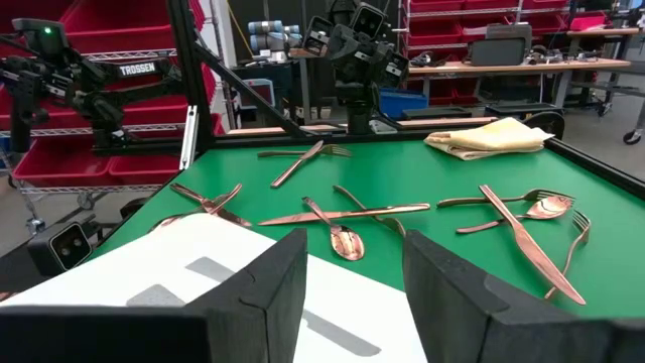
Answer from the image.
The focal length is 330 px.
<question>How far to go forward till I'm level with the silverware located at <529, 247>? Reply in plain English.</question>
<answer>Looks like 202 mm.</answer>
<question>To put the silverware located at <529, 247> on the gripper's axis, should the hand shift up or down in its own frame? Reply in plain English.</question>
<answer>It's down.</answer>
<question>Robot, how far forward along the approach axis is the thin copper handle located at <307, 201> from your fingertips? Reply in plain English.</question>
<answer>Still 334 mm.</answer>
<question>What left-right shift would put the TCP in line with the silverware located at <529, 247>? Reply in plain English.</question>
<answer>Roughly 207 mm to the right.</answer>
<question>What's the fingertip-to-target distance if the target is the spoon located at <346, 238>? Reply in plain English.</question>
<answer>It's 280 mm.</answer>
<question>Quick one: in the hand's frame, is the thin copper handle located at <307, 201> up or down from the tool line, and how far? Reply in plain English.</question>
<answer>The gripper should go 133 mm down.</answer>
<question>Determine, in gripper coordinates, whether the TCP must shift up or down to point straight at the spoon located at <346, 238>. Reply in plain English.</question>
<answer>You'd move down.</answer>
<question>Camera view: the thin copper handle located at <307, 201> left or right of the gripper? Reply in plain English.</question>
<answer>Left, that's it.</answer>
